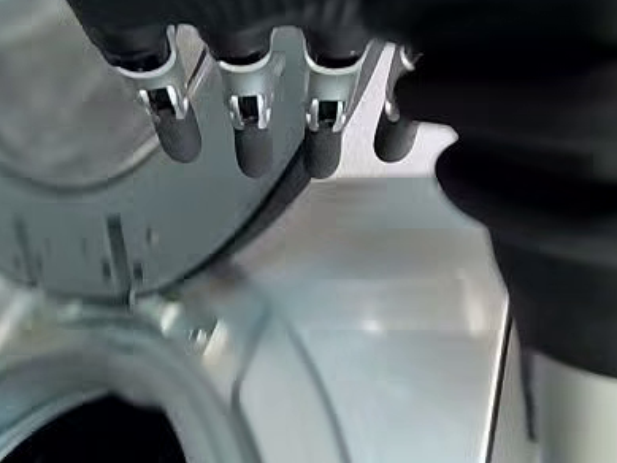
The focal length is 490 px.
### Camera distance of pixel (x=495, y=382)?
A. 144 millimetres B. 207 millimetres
B. 207 millimetres

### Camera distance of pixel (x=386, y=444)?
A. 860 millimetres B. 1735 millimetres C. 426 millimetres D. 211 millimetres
D. 211 millimetres

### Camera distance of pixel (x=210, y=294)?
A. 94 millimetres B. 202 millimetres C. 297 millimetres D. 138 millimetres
C. 297 millimetres

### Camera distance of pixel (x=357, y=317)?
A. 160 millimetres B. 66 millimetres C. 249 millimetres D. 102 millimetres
C. 249 millimetres

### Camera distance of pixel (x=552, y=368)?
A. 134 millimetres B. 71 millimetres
B. 71 millimetres

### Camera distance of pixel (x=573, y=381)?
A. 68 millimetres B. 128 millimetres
A. 68 millimetres

